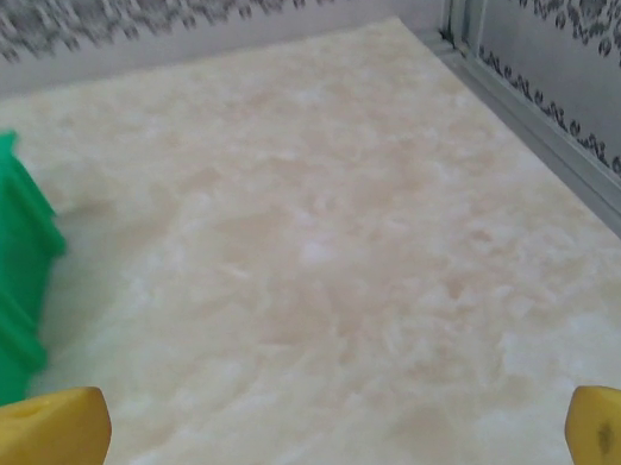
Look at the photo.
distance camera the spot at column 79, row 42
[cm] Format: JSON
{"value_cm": 48.8}

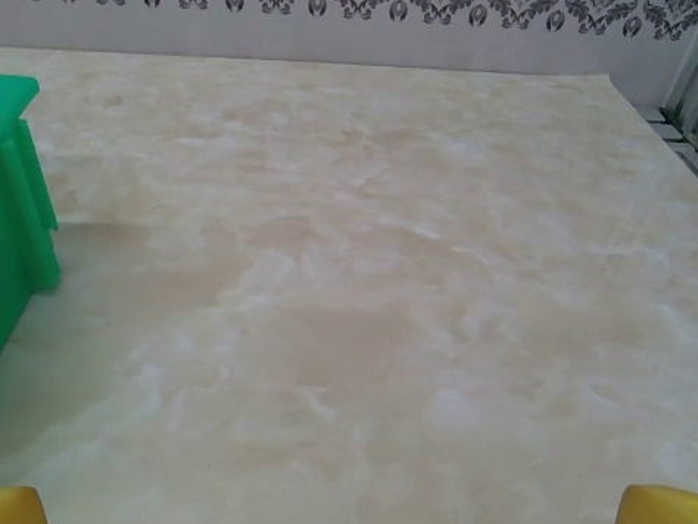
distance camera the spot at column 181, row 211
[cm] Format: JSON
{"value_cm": 29.4}

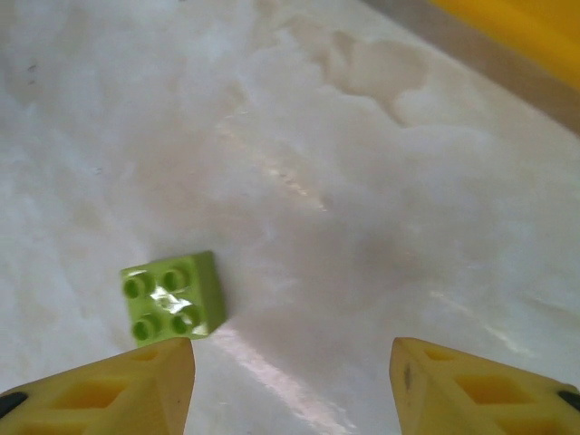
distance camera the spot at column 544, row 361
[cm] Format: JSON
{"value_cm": 13.0}

